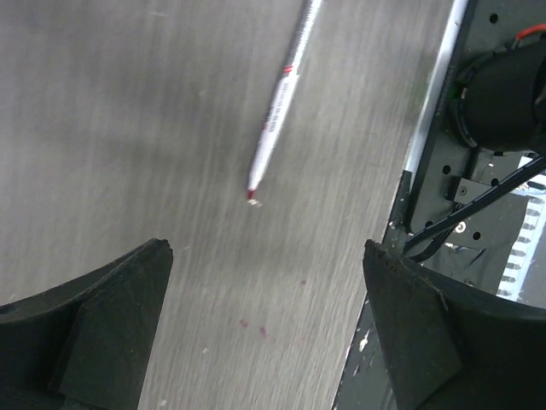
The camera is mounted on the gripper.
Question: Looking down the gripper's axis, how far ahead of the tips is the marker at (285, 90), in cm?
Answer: 10.5cm.

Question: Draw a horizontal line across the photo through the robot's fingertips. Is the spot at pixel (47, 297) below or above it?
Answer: Below.

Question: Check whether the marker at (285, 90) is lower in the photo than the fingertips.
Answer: No.

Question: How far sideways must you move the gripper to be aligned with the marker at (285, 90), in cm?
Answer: Right: 1.1cm.

